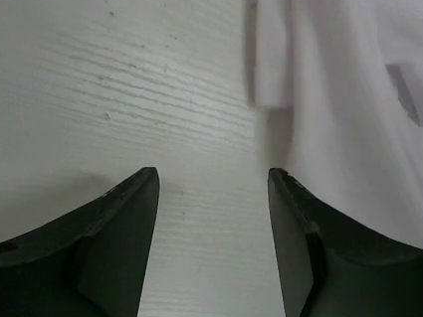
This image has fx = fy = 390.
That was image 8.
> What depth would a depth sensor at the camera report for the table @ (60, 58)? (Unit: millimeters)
160 millimetres
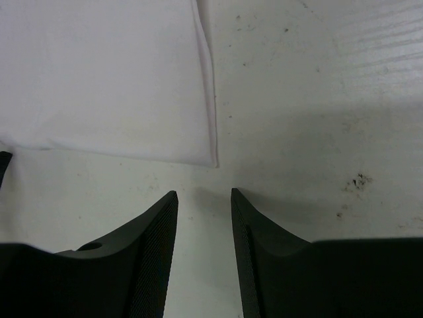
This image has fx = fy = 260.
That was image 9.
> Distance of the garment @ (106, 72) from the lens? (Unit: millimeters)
200 millimetres
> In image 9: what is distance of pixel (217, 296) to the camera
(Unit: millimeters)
177 millimetres
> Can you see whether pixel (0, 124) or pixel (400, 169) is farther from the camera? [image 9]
pixel (0, 124)
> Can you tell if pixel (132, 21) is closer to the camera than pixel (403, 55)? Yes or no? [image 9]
no
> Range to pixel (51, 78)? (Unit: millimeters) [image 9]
253 millimetres
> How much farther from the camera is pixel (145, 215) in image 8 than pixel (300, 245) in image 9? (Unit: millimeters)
64 millimetres
